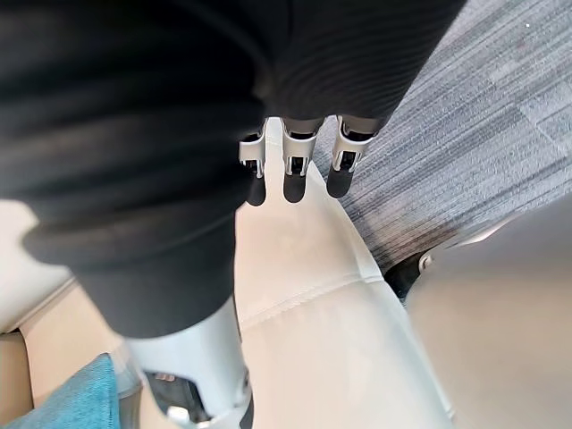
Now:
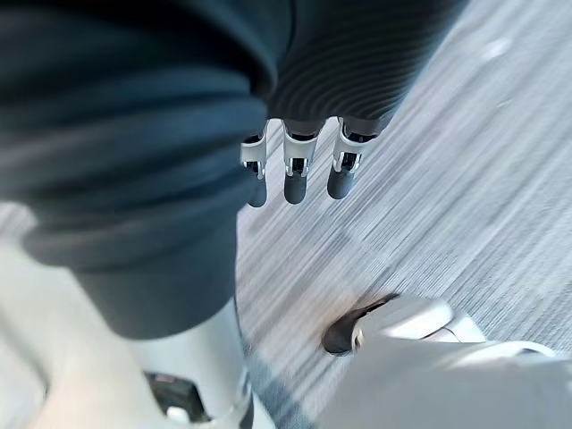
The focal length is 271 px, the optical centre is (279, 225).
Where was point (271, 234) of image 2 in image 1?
[418, 102]
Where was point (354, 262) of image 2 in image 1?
[523, 145]
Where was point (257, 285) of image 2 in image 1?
[387, 156]
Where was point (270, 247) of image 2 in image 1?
[413, 116]
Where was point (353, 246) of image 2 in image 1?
[528, 126]
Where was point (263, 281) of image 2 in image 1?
[395, 152]
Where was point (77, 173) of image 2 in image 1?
on the gripper
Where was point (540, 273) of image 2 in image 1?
out of view
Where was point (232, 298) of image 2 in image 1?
on the gripper
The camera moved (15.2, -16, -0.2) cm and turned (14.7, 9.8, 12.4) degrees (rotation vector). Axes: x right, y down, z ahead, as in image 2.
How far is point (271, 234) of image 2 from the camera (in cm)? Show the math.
In image 1: (418, 102)
Lens distortion: small
Corrected for the turn = (418, 102) rotated by (-14.7, -9.8, -12.4) degrees = (337, 165)
Disparity in y = 165 - 234 = -69 px
Pixels from centre = 165 - 225 = -60 px
Depth = (focal length * move down - pixels from centre * move ahead) / disparity = (271 * (-16) - (-60) * (-0.2)) / (-69) = (-4336 - 12) / (-69) = -4348 / (-69) = 63.0 cm
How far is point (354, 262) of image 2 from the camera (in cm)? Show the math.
In image 1: (523, 145)
Lens distortion: small
Corrected for the turn = (523, 145) rotated by (-14.7, -9.8, -12.4) degrees = (428, 184)
Disparity in y = 184 - 262 = -78 px
Pixels from centre = 184 - 225 = -41 px
Depth = (focal length * move down - pixels from centre * move ahead) / disparity = (271 * (-16) - (-41) * (-0.2)) / (-78) = (-4336 - 8.2) / (-78) = -4344.2 / (-78) = 55.7 cm
